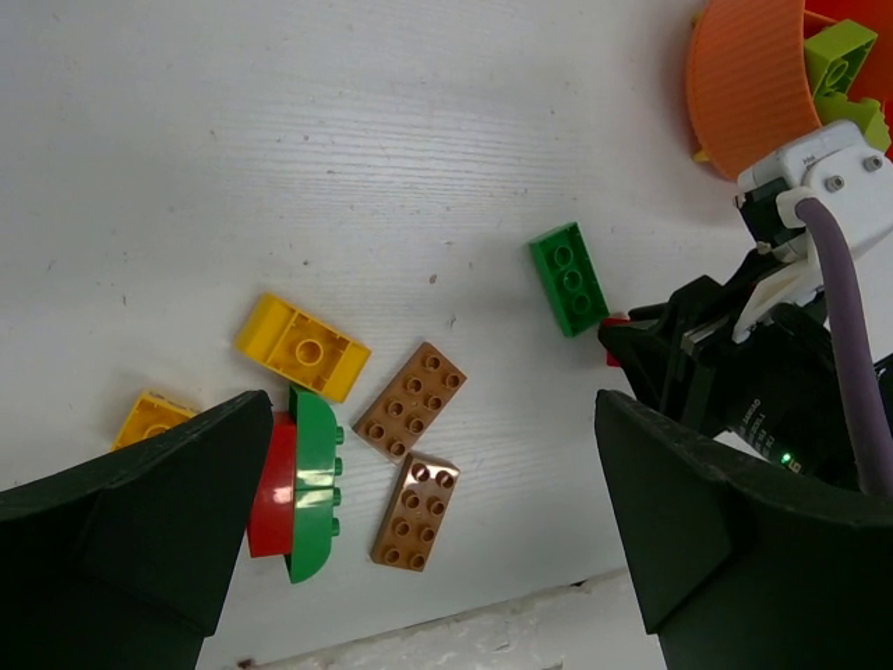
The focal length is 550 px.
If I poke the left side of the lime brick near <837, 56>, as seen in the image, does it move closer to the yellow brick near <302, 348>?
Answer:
no
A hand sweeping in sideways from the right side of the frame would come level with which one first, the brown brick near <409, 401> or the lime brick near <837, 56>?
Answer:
the lime brick
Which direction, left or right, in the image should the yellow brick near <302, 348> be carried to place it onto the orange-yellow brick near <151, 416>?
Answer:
left
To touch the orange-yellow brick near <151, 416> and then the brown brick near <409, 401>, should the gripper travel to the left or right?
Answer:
right
